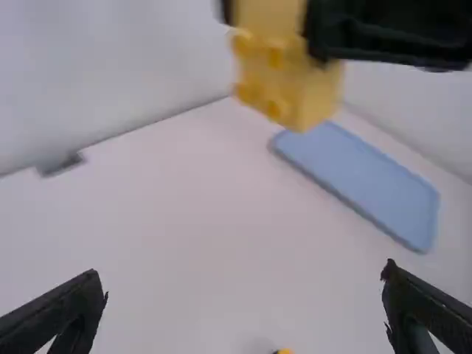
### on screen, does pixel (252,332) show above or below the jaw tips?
Below

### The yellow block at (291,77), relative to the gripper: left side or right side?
Right

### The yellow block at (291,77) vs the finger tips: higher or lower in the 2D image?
Higher

